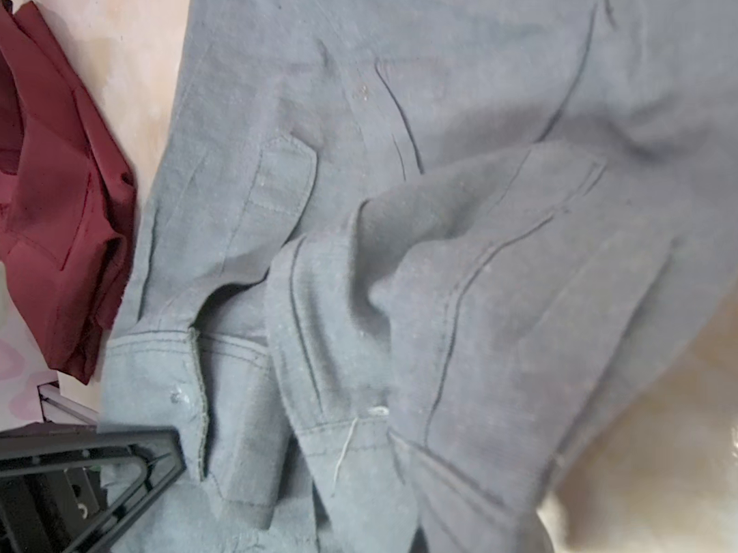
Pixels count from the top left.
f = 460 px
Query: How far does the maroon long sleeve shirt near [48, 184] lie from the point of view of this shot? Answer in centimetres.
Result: 43.4 centimetres
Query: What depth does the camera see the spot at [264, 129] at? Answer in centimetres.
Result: 23.2 centimetres
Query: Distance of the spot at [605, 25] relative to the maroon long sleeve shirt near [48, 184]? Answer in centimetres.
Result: 45.0 centimetres
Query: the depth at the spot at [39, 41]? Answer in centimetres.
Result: 47.6 centimetres
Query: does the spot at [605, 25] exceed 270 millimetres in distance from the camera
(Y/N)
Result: N
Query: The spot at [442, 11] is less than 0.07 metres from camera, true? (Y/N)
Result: N
